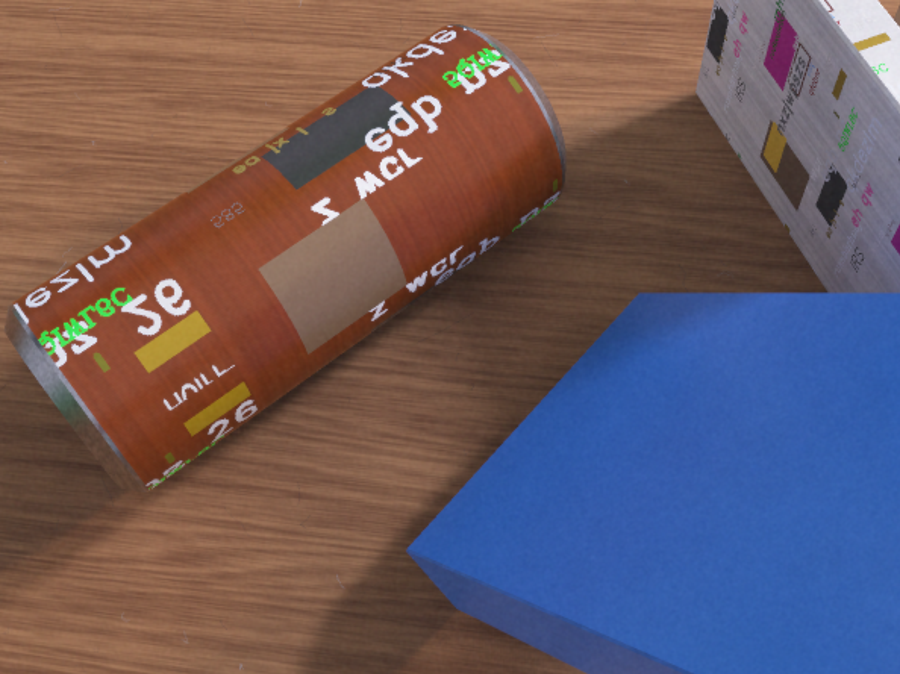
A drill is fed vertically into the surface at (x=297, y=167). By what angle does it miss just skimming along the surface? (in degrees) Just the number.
87

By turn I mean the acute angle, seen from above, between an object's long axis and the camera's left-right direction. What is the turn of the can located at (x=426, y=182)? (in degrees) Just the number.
39

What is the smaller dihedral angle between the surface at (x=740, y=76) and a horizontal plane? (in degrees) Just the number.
90

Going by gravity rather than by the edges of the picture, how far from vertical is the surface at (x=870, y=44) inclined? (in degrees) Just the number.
90

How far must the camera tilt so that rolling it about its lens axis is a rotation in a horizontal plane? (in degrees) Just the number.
30

